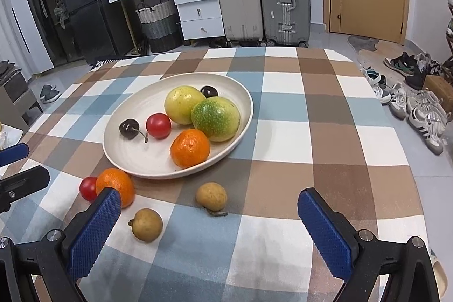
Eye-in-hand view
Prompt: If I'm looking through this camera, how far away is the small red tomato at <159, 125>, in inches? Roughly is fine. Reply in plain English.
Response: The depth of the small red tomato at <159, 125> is 11 inches.

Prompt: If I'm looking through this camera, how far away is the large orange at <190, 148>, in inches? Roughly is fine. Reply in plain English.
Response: The depth of the large orange at <190, 148> is 9 inches.

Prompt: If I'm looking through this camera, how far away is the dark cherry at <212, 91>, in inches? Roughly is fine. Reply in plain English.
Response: The depth of the dark cherry at <212, 91> is 12 inches.

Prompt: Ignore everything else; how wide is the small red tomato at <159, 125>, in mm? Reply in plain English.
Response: From the image, the width of the small red tomato at <159, 125> is estimated at 32 millimetres.

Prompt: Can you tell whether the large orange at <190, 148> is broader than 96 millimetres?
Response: no

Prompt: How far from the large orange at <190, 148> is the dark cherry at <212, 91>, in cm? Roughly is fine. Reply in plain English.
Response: Straight-line distance, the dark cherry at <212, 91> to the large orange at <190, 148>: 12 centimetres.

